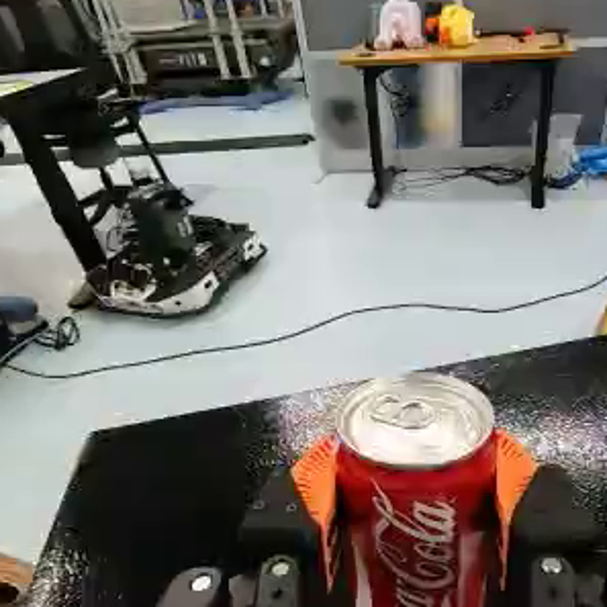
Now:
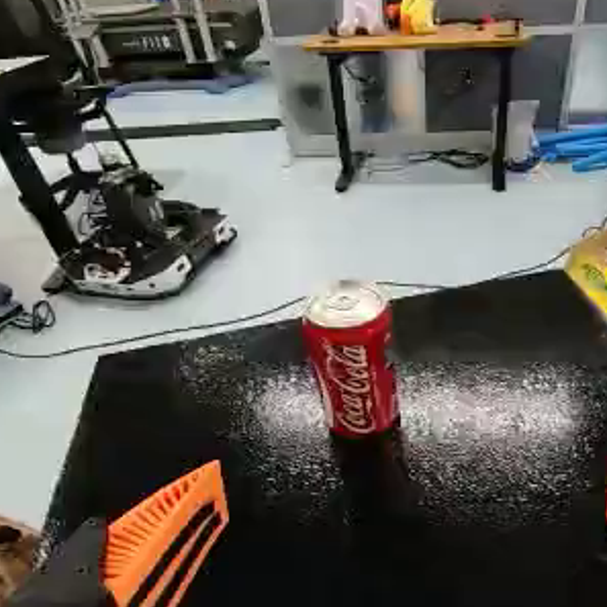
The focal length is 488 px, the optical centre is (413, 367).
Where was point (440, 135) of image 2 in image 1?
[476, 150]
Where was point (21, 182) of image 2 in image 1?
[51, 197]
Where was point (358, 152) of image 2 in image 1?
[391, 167]
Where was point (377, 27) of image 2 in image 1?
[414, 40]
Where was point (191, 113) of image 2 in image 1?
[224, 128]
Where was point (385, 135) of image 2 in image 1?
[419, 150]
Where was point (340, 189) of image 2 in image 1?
[372, 204]
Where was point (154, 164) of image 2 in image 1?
[185, 179]
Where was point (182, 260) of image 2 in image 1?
[210, 277]
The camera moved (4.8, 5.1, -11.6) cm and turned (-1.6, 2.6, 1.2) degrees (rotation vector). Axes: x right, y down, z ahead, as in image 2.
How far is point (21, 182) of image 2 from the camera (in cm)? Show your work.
Same point in image 1: (51, 197)
Lens distortion: too large to triangulate
Depth ≈ 181.7 cm
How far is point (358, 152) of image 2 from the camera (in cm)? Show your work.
Same point in image 1: (391, 167)
Lens distortion: small
Without the rotation = (391, 167) rotated by (1.6, -2.6, -1.2) degrees = (364, 151)
Shift in x = 364 - 358 = 6 px, too small to triangulate
Depth ≈ 299.5 cm
